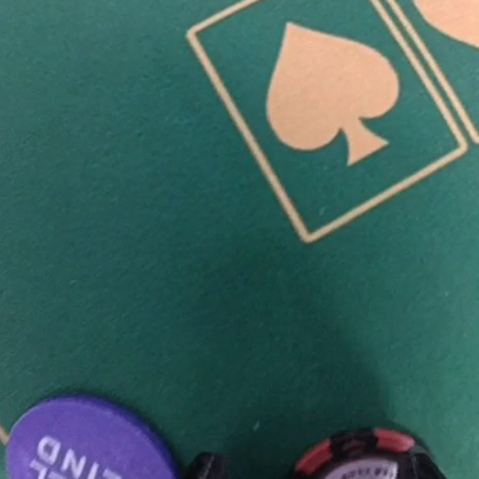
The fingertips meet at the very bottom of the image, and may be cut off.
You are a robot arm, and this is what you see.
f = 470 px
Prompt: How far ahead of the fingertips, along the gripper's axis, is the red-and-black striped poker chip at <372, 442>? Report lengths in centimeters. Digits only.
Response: 0.6

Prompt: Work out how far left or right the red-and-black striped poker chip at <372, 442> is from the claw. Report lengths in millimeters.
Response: 13 right

